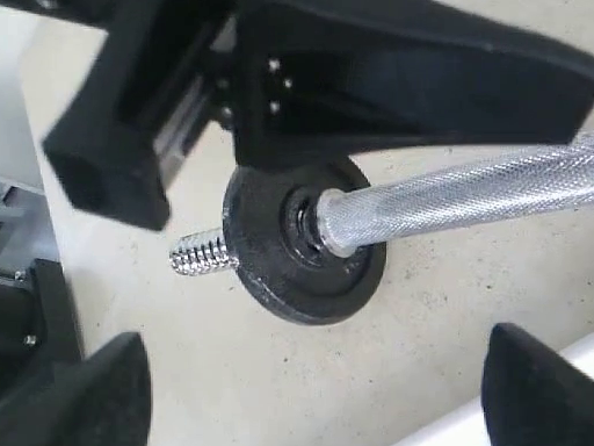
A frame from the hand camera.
> Of the point at [255, 282] and the point at [37, 321], which sits deeper in the scene?
A: the point at [255, 282]
B: the point at [37, 321]
B
> Let me check the distance from the point at [255, 282] to the point at [156, 436].
A: 26.6cm
B: 7.4cm
C: 14.0cm
C
> How far away does the point at [171, 329] sit from the point where this was shot?
A: 39.9cm
B: 80.1cm
A
